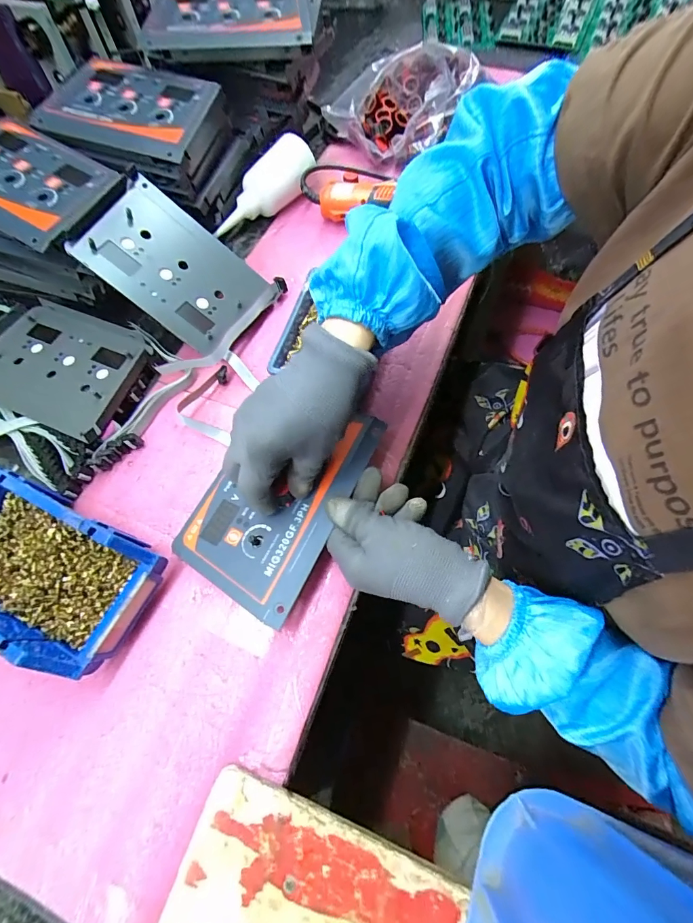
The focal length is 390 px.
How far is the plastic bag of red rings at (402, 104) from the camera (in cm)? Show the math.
Edge pixels: (357, 146), (467, 49)
Real size ~ 20.5 cm
Size in pixels = sqrt((467 - 357)**2 + (146 - 49)**2) = 147 px
Distance = focal length * real size / size in pixels = 390 * 20.5 / 147 = 54.4 cm
